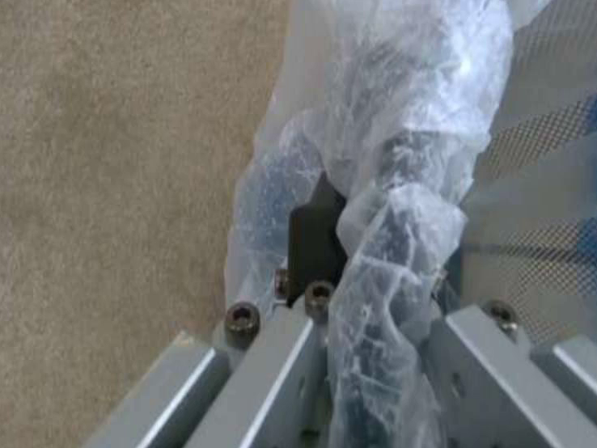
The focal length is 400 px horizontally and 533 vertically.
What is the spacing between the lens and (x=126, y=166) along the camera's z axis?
0.35m

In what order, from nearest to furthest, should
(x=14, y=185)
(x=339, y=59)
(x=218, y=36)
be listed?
(x=339, y=59), (x=14, y=185), (x=218, y=36)

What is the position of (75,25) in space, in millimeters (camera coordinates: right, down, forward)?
(-200, -134, 349)

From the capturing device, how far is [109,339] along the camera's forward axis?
346mm

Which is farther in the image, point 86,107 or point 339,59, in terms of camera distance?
point 86,107

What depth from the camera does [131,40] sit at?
361mm

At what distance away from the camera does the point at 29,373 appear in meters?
0.33

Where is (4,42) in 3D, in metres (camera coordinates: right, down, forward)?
(-0.252, -0.117, 0.334)

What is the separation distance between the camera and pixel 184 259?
1.211 ft

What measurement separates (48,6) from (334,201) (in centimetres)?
34.7

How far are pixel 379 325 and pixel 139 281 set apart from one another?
305mm

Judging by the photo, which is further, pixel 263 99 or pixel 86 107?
pixel 263 99

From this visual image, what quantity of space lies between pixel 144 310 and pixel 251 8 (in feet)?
0.80

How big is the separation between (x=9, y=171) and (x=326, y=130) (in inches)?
12.56

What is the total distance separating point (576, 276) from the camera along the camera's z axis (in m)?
0.23

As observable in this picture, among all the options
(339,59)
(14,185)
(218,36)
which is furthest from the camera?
(218,36)

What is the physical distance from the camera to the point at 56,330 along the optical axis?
13.15 inches

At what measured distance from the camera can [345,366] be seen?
0.320ft

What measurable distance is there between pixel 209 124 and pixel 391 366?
32.0 centimetres

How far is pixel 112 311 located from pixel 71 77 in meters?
0.16

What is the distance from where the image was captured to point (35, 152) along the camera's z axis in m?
0.34

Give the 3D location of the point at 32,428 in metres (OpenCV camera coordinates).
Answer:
(-0.216, 0.124, 0.326)

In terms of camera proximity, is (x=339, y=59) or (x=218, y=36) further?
(x=218, y=36)
